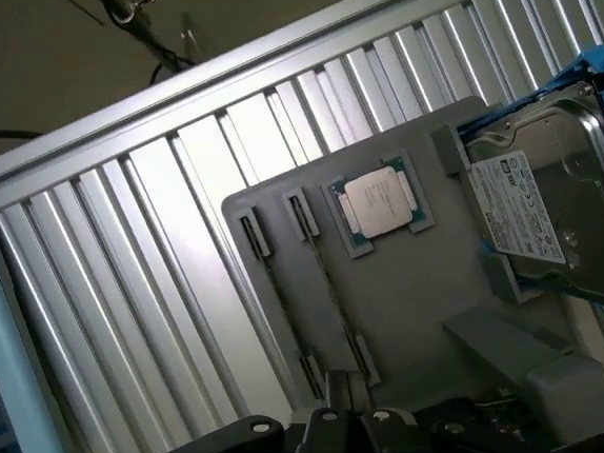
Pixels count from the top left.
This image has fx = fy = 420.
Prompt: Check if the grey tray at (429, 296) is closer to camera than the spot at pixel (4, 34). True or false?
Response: true

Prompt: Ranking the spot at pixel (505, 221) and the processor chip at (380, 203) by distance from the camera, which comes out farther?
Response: processor chip at (380, 203)

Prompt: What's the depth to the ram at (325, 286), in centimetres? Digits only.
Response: 30.0

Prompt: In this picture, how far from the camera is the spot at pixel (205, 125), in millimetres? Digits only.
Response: 310

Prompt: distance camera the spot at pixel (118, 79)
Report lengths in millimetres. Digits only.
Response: 1193

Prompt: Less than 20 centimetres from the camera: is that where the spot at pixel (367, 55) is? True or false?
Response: false

